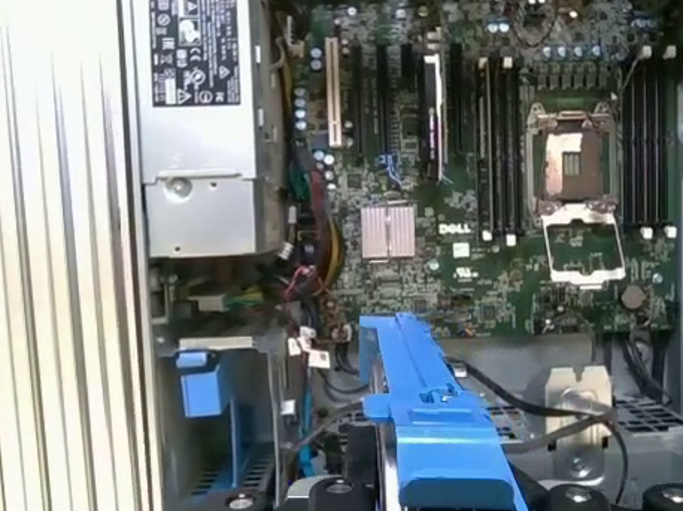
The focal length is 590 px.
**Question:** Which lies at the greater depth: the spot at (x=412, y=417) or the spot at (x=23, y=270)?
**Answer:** Depth comparison of the spot at (x=412, y=417) and the spot at (x=23, y=270): the farther is the spot at (x=23, y=270).

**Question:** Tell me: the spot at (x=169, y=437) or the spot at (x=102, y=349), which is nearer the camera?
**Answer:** Of the two, the spot at (x=169, y=437) and the spot at (x=102, y=349), the one nearest the camera is the spot at (x=169, y=437).

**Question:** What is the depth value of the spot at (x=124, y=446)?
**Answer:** In this image, the depth of the spot at (x=124, y=446) is roughly 535 mm.

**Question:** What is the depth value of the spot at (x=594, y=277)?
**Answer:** The camera sees the spot at (x=594, y=277) at a depth of 488 mm.

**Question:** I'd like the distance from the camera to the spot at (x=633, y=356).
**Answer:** The range from the camera to the spot at (x=633, y=356) is 514 mm.

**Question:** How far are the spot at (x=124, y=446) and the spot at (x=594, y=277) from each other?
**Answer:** The vector from the spot at (x=124, y=446) to the spot at (x=594, y=277) has a length of 439 mm.

